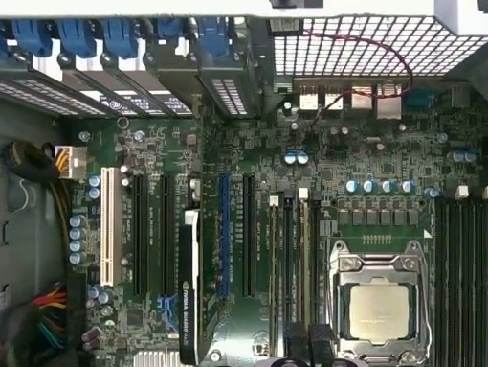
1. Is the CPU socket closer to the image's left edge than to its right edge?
no
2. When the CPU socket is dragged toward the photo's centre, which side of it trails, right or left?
right
